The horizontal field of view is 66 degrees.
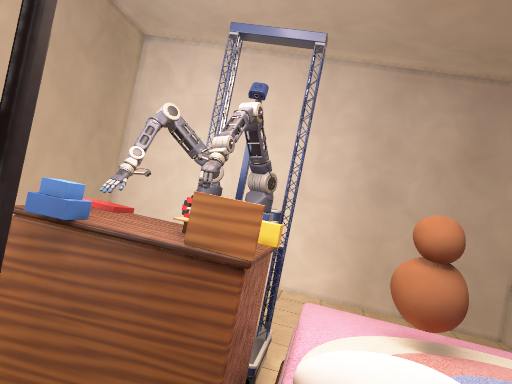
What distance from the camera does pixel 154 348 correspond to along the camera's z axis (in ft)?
3.787

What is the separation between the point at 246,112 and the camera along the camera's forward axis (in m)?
1.725

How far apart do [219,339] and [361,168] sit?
3.595 meters

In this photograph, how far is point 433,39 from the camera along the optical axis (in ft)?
11.870

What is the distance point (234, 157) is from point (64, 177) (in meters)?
1.829

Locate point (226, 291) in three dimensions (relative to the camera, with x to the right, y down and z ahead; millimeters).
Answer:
(-84, 282, 1125)

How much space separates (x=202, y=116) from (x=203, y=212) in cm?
378.0

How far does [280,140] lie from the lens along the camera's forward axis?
4.592 meters

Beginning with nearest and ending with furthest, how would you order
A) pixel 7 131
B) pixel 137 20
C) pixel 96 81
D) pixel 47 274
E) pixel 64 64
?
pixel 7 131 < pixel 47 274 < pixel 64 64 < pixel 96 81 < pixel 137 20

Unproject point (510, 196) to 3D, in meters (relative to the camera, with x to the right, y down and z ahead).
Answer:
(2.650, 0.047, 4.129)

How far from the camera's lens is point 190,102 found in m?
4.814

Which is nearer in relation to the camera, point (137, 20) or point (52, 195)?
point (52, 195)

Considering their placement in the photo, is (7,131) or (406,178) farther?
(406,178)

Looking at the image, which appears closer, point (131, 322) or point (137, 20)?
point (131, 322)

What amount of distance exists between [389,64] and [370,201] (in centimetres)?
152.7

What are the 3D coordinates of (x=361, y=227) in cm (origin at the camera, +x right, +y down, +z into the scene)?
(116.5, 39.2, 437.9)

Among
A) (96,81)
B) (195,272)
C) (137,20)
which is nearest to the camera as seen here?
(195,272)

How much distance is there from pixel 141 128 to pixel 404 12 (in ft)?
10.457

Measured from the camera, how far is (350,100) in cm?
447.4

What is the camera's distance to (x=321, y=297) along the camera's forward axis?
4.415 m

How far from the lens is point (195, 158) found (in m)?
2.005

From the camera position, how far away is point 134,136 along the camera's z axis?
4.921 meters

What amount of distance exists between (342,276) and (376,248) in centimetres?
48.3
